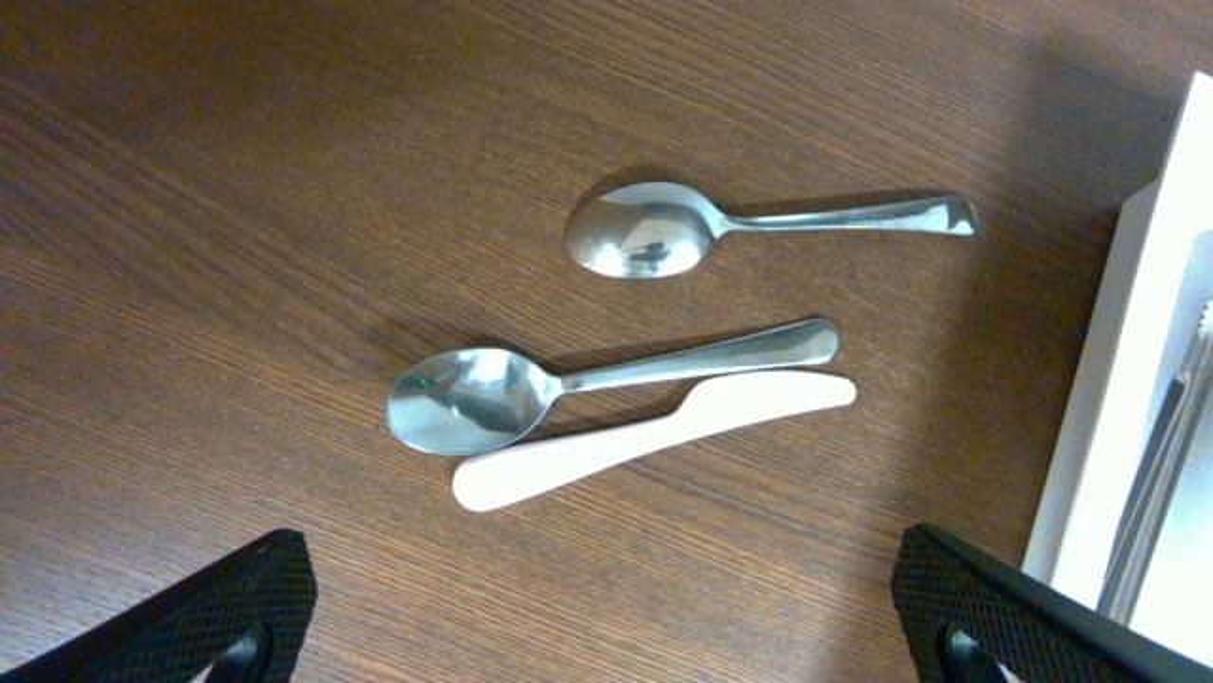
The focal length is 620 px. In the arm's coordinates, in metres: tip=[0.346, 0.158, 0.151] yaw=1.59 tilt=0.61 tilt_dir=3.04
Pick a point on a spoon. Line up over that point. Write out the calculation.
Spoon: pixel (651, 226)
Spot straight below the gripper: (574, 483)
Offset right in the picture ~ 0.031 m
Offset up in the picture ~ 0.108 m
Picture right, in the arm's axes = (cos(yaw), sin(yaw)) = (cos(1.59), sin(1.59)) = (-0.019, 1.000)
Picture up, in the arm's axes = (-sin(yaw), cos(yaw)) = (-1.000, -0.019)
Move = offset right * picture right + offset up * picture up = 0.031 * (-0.019, 1.000) + 0.108 * (-1.000, -0.019) = (-0.109, 0.029) m
Target = tip + move = (0.346, 0.158) + (-0.109, 0.029) = (0.237, 0.187) m
Distance to move = sqrt((-0.109)**2 + 0.029**2) = 0.113 m
Lined up before moving (within 0.02 m)? 0.113 >= 0.02, so no
